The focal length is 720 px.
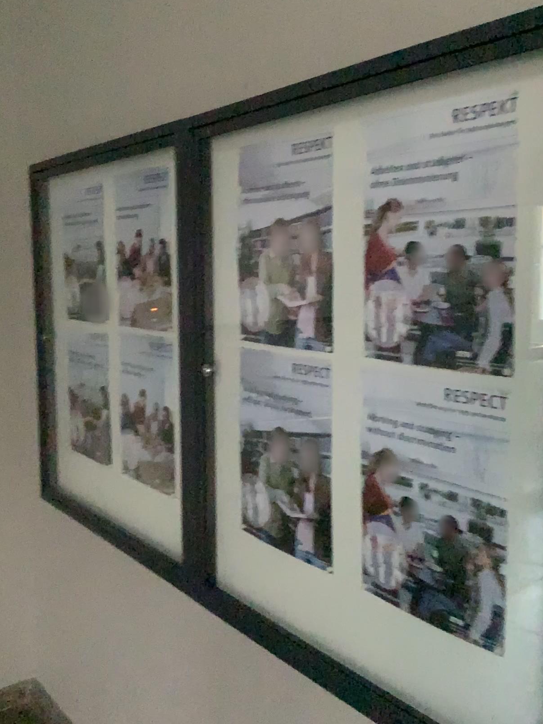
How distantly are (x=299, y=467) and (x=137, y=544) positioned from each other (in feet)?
2.64

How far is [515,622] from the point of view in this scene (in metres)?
1.10

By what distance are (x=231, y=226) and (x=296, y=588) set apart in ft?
2.57

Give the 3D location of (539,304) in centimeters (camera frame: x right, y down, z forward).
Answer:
(38, -8, 102)

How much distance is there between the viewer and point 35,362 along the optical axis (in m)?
2.53

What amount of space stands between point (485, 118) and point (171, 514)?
127 centimetres

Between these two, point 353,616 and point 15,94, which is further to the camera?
point 15,94

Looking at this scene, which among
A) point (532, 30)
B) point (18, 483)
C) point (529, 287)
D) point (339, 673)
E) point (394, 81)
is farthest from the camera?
point (18, 483)

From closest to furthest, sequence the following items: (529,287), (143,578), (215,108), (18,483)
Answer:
(529,287) → (215,108) → (143,578) → (18,483)

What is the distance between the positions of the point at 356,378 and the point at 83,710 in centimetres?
184

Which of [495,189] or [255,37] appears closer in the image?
[495,189]

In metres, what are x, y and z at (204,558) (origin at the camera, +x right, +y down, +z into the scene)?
(-0.16, 0.47, 1.76)

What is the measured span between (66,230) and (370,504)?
143 cm

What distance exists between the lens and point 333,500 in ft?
4.55

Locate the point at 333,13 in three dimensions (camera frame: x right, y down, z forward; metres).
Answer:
(0.11, -0.63, 1.29)

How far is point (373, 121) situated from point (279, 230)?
31 centimetres

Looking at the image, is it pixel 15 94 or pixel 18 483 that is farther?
pixel 18 483

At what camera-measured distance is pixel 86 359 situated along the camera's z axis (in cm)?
223

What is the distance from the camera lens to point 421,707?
4.16 ft

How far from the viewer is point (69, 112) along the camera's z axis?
7.23 feet

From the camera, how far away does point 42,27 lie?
2.30 m

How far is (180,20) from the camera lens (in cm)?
167

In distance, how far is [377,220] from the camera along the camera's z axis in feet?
4.10
